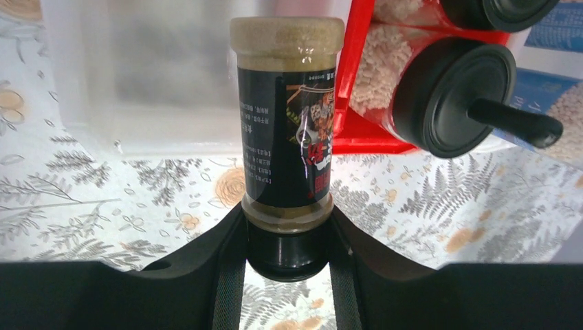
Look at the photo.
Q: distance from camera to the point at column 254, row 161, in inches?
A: Somewhere near 4.2 in.
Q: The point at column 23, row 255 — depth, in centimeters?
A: It's about 21.5 cm away.
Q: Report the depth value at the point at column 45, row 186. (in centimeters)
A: That's 19.9 cm.
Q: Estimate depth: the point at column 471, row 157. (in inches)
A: It's about 14.4 in away.
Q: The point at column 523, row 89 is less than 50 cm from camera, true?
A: yep
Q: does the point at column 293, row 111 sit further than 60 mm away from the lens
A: yep
